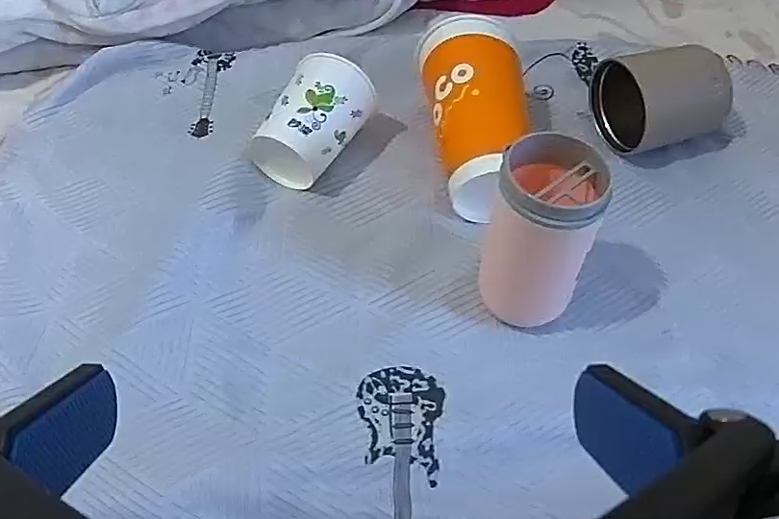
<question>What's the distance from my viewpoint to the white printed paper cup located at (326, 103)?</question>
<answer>About 49.3 centimeters</answer>
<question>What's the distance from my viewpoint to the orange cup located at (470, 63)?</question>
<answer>About 49.4 centimeters</answer>
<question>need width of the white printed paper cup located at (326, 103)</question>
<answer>About 5.8 centimeters</answer>
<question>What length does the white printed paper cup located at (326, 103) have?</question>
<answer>About 10.0 centimeters</answer>
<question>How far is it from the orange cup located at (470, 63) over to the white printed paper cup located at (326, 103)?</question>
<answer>About 10.6 centimeters</answer>
